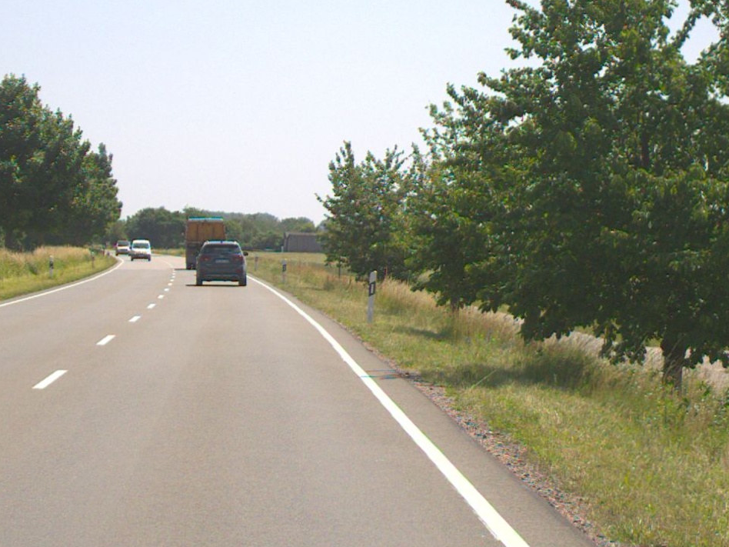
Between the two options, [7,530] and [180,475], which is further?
[180,475]

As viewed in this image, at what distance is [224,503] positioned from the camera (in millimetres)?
15408

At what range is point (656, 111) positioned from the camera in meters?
32.2

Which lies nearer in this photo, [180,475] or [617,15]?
[180,475]

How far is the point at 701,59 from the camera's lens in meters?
33.1

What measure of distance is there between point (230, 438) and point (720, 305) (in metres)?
12.6

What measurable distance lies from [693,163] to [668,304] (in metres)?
1.77

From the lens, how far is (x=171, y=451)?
18895 mm

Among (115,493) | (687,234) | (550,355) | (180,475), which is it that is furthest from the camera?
(550,355)

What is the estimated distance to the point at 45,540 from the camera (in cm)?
1335

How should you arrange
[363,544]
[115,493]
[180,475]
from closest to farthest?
[363,544]
[115,493]
[180,475]

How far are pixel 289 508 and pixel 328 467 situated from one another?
2.92m

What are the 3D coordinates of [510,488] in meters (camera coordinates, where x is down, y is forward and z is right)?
(1.33, 16.51, 0.91)

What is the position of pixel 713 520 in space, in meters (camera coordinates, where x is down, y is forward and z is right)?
(1.39, 14.96, 1.97)

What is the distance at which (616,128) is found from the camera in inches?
1215

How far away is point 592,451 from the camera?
795 inches

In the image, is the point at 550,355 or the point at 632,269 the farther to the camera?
the point at 550,355

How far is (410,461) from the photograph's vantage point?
18.3m

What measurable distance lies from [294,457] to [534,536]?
16.9 feet

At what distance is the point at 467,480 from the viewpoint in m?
16.9

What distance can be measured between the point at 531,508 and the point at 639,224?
55.4 feet

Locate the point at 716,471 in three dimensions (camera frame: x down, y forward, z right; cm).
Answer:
(145, 1952, 259)

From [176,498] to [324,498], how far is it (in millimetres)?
884
